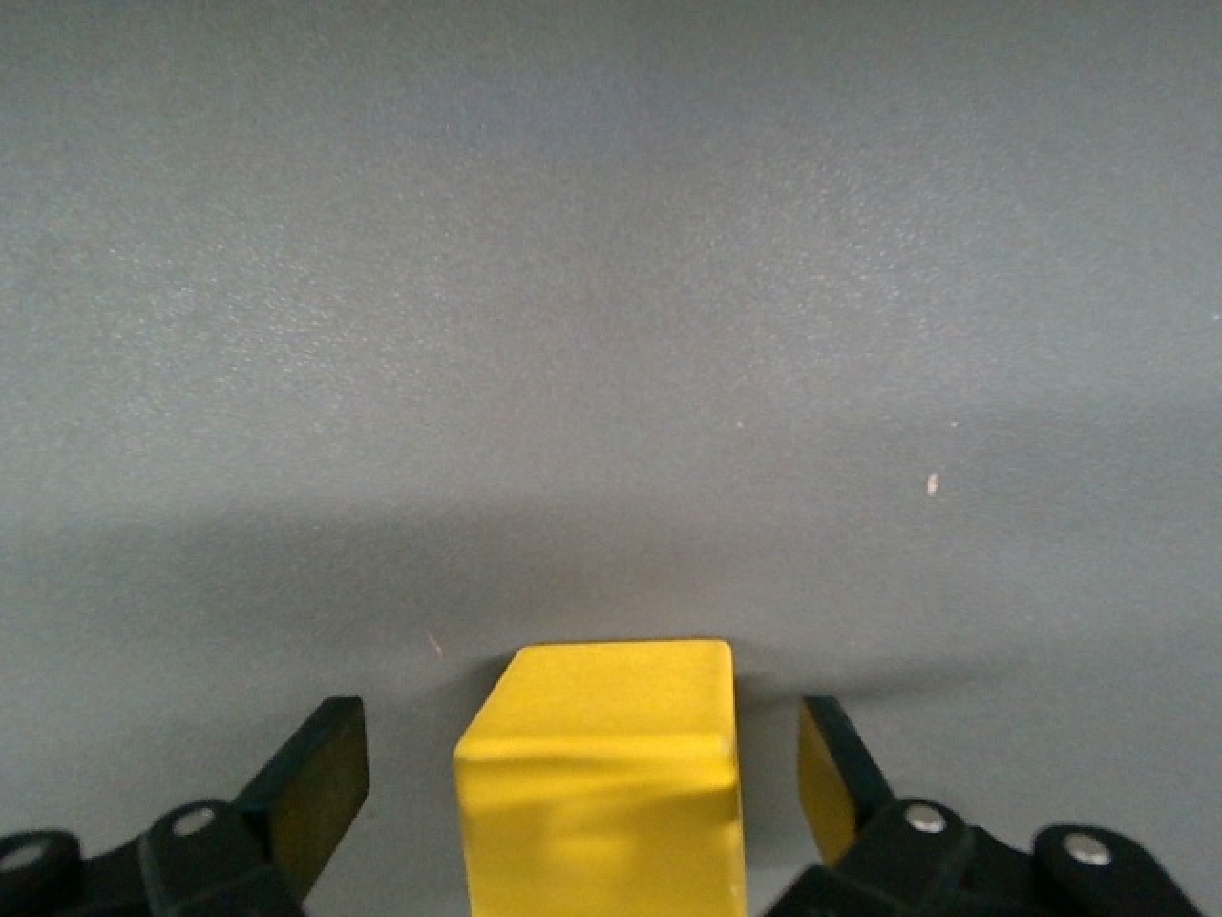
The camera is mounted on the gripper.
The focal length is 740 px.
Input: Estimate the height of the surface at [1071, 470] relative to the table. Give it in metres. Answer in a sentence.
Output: It's 0.000 meters up.
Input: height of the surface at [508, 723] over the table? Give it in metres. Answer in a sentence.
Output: It's 0.038 meters up.
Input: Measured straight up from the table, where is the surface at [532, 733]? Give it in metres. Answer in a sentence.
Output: Its height is 0.042 meters.
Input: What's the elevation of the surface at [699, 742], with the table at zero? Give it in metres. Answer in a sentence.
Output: It's 0.047 meters up.
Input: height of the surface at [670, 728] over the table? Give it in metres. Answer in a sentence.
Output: It's 0.042 meters up.
